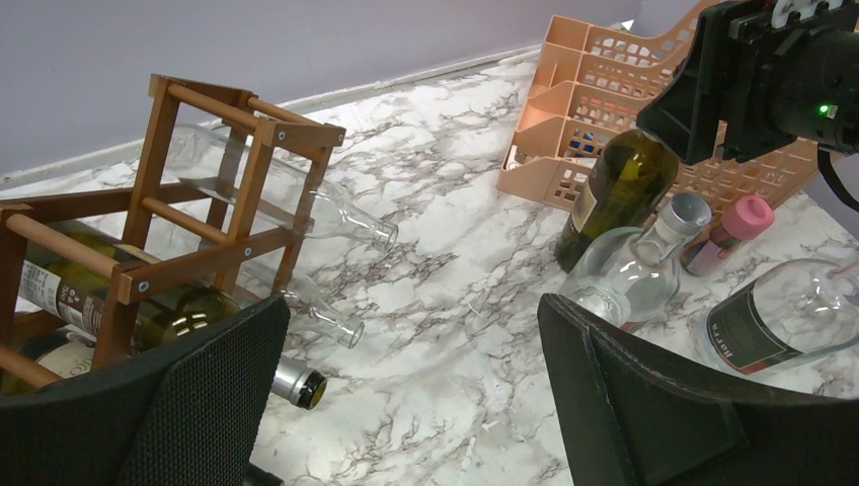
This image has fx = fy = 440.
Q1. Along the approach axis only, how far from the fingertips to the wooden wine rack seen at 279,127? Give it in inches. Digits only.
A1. 8.8

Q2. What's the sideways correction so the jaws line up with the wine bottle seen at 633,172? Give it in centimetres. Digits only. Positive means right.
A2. +19.9

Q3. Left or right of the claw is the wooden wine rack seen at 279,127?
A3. left

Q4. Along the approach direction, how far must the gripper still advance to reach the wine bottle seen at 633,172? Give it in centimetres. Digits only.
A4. 23.8

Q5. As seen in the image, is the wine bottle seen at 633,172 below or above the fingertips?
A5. above

